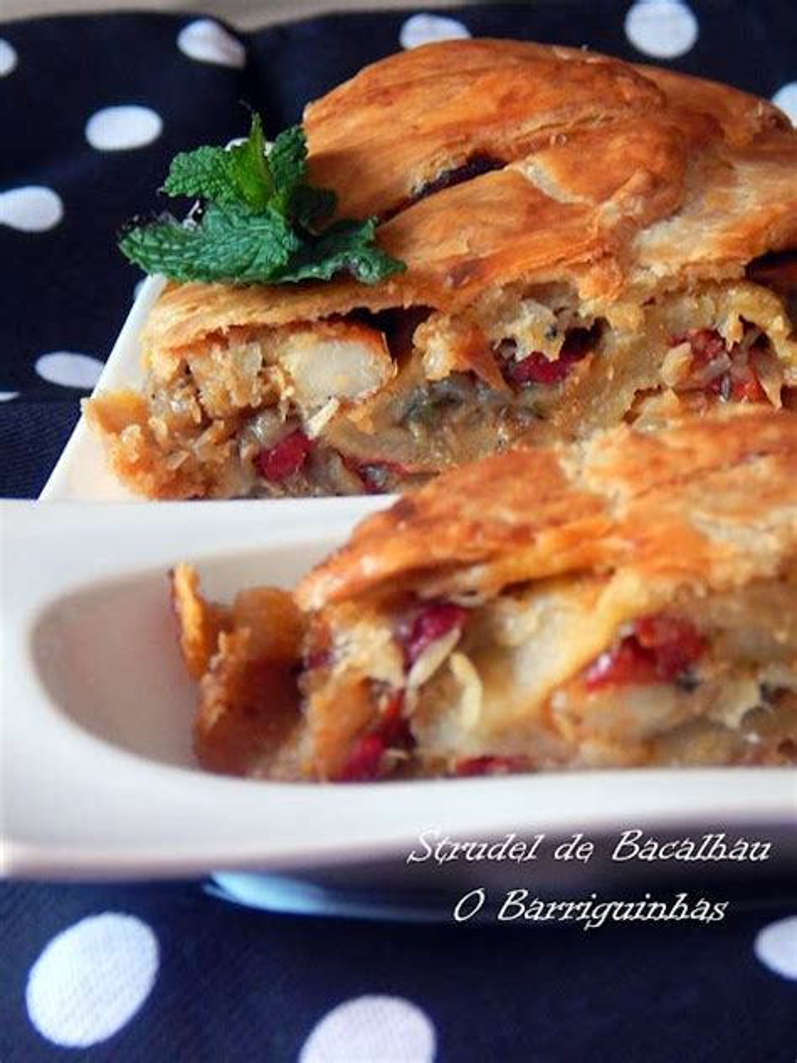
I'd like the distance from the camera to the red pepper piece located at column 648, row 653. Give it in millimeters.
approximately 335mm
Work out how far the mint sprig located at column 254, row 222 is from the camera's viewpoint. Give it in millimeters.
approximately 451mm
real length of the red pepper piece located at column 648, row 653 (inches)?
approximately 0.7in
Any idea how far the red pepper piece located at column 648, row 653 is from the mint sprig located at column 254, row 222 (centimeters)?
approximately 15.0cm
